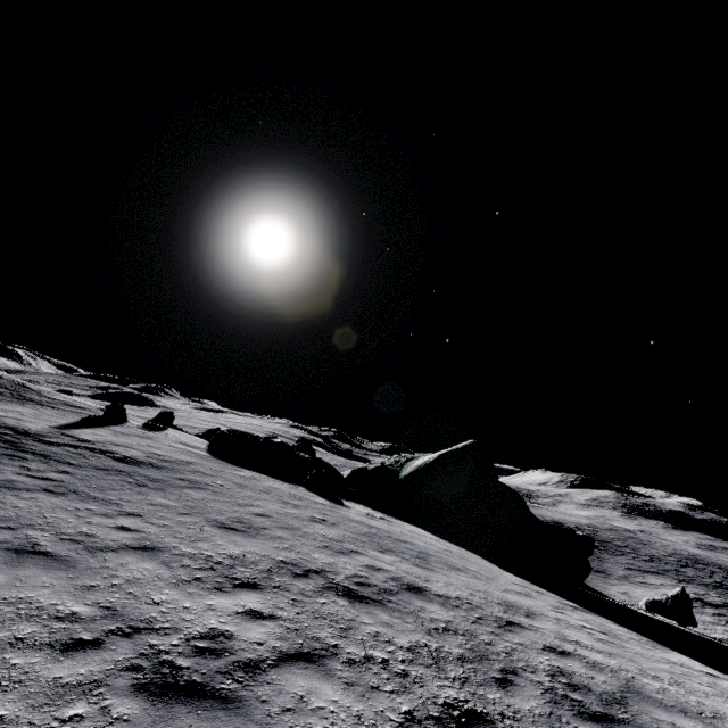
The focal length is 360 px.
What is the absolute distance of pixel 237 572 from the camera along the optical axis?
7113 millimetres

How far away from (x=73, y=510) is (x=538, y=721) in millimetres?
9723

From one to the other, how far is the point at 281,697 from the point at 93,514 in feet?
22.0

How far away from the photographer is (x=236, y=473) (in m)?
17.2

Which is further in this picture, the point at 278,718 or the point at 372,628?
the point at 372,628

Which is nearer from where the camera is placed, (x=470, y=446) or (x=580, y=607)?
(x=580, y=607)

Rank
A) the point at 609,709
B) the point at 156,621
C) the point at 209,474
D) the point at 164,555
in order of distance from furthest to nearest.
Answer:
the point at 209,474 → the point at 164,555 → the point at 609,709 → the point at 156,621

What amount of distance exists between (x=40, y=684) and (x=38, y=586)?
2.12 m

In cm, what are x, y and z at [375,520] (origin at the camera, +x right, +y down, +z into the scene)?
(53, 693, 1612)

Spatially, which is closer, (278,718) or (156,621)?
(278,718)

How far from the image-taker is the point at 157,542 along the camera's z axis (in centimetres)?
765

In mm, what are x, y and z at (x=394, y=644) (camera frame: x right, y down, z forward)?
(491, 4565, 5926)

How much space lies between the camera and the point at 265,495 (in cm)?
1442

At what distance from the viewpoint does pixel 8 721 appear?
3189mm

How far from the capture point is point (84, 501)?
358 inches

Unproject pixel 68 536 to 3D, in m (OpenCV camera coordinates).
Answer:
(-5.65, 3.30, 6.97)

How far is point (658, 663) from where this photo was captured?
8266 millimetres

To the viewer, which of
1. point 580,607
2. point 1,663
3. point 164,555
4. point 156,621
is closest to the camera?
point 1,663

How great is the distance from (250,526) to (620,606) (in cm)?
1487

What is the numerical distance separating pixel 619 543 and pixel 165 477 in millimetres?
64269

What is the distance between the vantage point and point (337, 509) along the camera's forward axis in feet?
51.3

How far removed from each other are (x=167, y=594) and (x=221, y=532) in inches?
132

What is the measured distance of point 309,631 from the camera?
18.7ft
